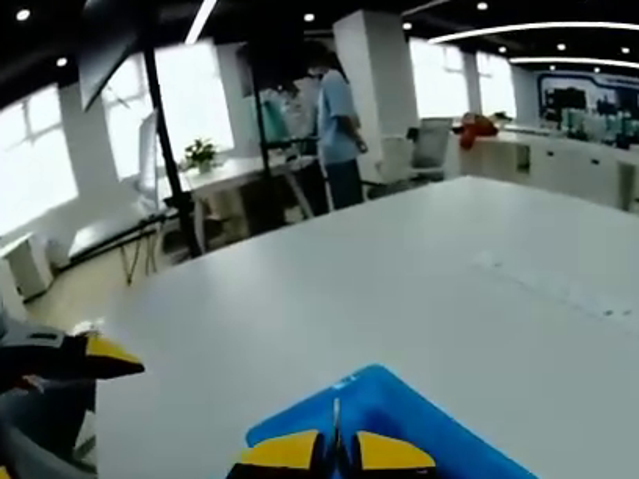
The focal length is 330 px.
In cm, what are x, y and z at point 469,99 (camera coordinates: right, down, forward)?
(254.9, -250.2, 498.4)

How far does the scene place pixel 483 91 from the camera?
5015 millimetres

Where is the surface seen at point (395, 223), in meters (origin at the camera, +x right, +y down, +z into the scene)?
(0.167, -0.038, 0.719)

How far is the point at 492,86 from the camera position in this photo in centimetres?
505.7

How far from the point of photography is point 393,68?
11.519 feet

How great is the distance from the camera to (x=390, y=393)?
234mm

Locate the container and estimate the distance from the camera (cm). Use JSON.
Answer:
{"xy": [462, 456], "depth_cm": 17.1}

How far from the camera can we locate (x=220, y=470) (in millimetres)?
219

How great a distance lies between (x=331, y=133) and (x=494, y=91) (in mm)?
4961

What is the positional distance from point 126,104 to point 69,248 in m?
1.869

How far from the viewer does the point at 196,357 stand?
1.222 feet

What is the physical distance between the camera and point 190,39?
3.280 m

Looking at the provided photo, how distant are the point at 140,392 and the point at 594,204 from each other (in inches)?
42.84

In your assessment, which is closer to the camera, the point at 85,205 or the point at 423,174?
the point at 423,174

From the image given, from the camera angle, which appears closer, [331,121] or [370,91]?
[331,121]

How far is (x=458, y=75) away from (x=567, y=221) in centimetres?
529.1

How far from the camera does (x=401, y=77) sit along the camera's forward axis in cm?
360.7

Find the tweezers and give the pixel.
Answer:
[334,423]
